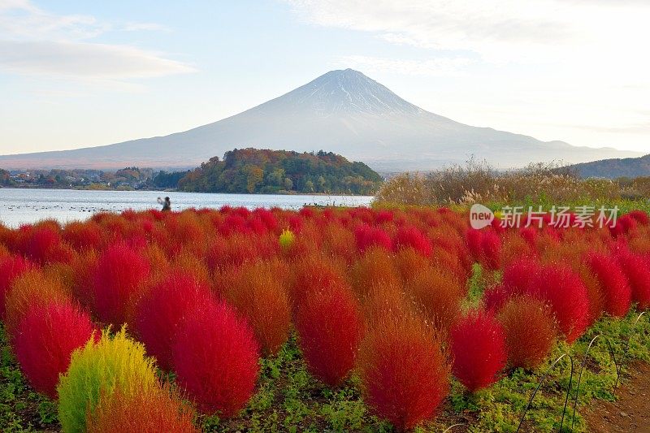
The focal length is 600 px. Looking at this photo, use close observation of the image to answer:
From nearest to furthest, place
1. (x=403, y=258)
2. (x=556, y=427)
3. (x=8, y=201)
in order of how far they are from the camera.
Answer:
(x=556, y=427) < (x=403, y=258) < (x=8, y=201)

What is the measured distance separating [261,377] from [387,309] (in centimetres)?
135

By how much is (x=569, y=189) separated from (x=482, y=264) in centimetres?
1311

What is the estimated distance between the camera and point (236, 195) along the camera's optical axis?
5575 centimetres

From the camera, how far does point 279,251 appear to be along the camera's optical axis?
9727 mm

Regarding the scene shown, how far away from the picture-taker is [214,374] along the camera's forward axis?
4258 millimetres

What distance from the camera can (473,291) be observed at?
9.23m

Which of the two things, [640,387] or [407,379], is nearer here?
[407,379]

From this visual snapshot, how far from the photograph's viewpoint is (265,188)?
55531mm

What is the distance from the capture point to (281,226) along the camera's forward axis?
529 inches

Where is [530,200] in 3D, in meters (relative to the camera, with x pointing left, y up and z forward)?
(-7.12, 0.56, 20.89)

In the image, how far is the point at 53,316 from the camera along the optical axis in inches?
189

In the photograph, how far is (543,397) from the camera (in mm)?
5477

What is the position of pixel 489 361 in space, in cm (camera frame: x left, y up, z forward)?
(-140, -124, 512)

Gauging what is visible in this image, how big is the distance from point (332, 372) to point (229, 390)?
124 cm

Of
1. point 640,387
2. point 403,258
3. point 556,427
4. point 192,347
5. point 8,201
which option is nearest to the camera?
point 192,347

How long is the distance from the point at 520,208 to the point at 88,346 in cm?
1820

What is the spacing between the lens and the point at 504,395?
215 inches

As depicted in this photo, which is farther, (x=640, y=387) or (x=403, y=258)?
(x=403, y=258)

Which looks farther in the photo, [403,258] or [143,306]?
[403,258]

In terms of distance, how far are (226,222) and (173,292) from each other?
25.0 ft

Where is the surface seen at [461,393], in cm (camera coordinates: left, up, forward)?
(-123, -159, 540)

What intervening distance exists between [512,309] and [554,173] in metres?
21.1
